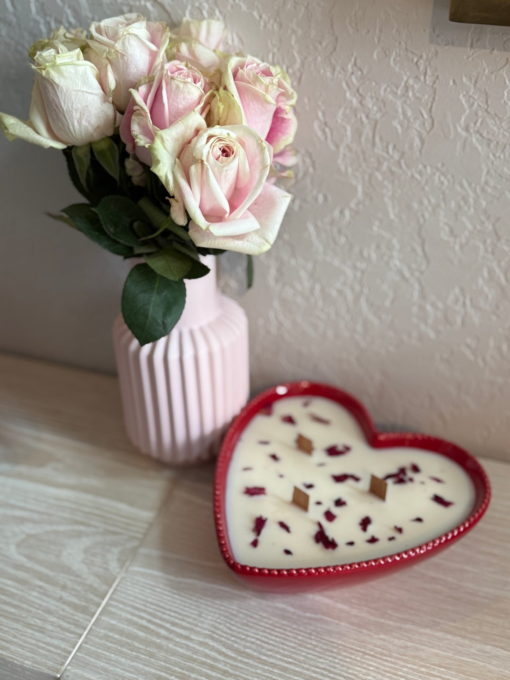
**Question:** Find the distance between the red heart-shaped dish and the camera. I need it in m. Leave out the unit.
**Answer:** 0.612

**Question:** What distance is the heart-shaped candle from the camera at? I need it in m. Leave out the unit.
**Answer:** 0.646

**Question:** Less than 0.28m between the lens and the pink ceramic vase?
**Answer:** no

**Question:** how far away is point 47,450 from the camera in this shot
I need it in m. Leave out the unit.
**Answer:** 0.721

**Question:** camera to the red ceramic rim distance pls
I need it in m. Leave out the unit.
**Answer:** 0.678

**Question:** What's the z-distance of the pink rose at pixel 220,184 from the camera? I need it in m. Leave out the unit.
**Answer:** 0.540

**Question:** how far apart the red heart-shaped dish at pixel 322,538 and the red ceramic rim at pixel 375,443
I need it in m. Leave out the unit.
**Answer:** 0.097

